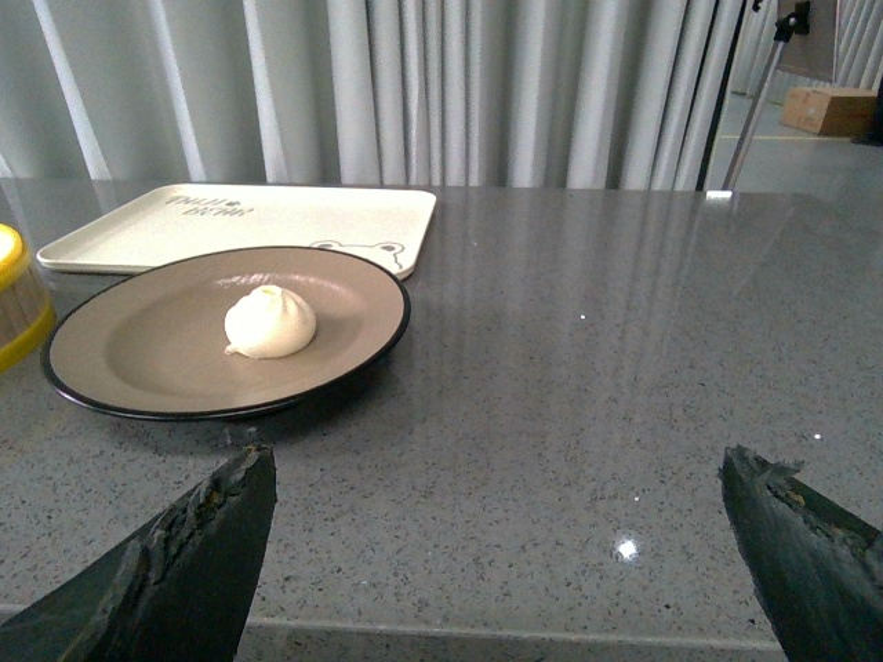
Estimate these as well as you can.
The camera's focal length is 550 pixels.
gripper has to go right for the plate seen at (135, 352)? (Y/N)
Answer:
N
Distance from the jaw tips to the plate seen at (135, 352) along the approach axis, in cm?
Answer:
22.4 centimetres
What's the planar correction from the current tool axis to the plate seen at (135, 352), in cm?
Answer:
left: 20.7 centimetres, down: 11.5 centimetres
